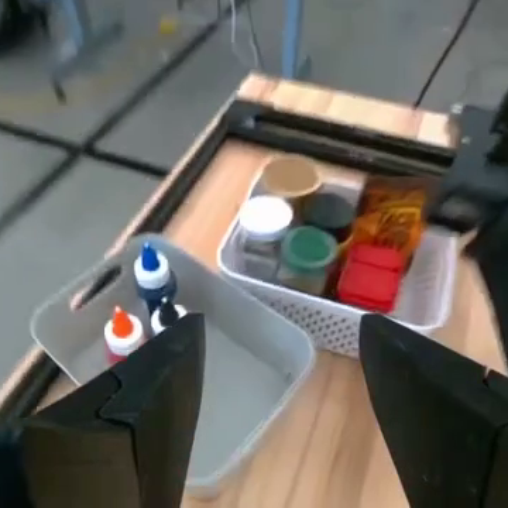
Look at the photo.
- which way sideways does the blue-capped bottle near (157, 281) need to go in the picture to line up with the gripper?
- Right
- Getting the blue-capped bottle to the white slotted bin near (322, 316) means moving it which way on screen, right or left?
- Right
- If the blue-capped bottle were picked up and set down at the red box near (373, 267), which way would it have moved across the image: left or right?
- Right
